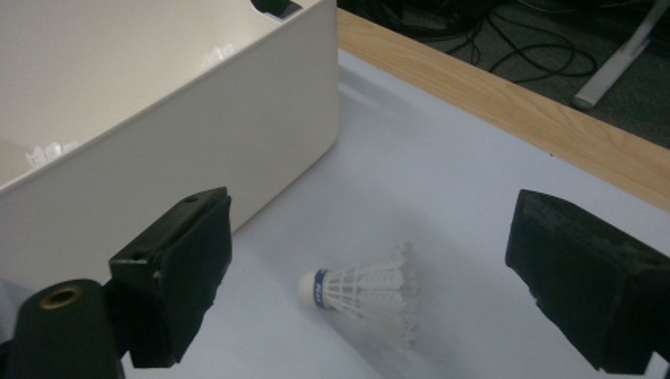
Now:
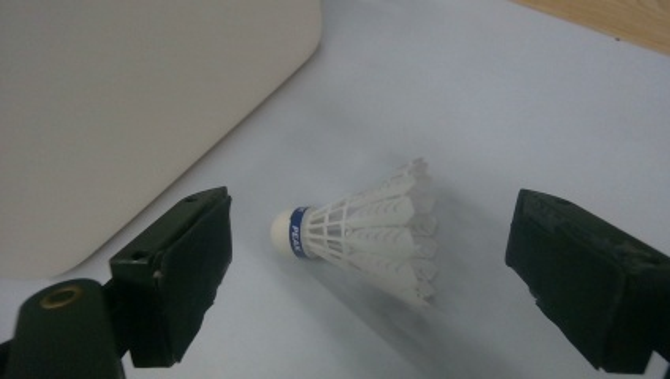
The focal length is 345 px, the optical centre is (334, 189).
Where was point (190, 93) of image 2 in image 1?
[247, 182]
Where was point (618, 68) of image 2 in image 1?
[551, 177]
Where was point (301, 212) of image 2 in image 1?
[322, 273]
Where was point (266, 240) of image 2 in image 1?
[291, 292]
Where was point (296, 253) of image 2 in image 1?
[317, 304]
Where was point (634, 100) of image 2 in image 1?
hidden
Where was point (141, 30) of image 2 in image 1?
[229, 148]
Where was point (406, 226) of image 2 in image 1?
[398, 290]
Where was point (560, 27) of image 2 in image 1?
[512, 142]
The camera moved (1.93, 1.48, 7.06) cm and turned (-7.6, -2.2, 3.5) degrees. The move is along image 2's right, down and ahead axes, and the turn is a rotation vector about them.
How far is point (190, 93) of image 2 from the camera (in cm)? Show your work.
In image 1: (247, 182)
Lens distortion: small
Without the rotation = (247, 182) rotated by (7.6, 2.2, -3.5) degrees = (258, 141)
Shift in x = 258 − 190 = 68 px
Pixels from centre = 258 − 334 = -76 px
Depth = (focal length × move right − pixels from centre × move ahead) / shift = (345 × 1.93 − (-76) × 7.06) / 68 = (665.85 − (-536.56)) / 68 = 1202.41 / 68 = 17.7 cm
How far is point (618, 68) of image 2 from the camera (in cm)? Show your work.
In image 1: (551, 177)
Lens distortion: small
Without the rotation = (551, 177) rotated by (7.6, 2.2, -3.5) degrees = (571, 115)
Shift in x = 571 − 618 = -47 px
Pixels from centre = 571 − 334 = 237 px
Depth = (focal length × move right − pixels from centre × move ahead) / shift = (345 × 1.93 − 237 × 7.06) / (-47) = (665.85 − 1673.22) / (-47) = -1007.37 / (-47) = 21.4 cm
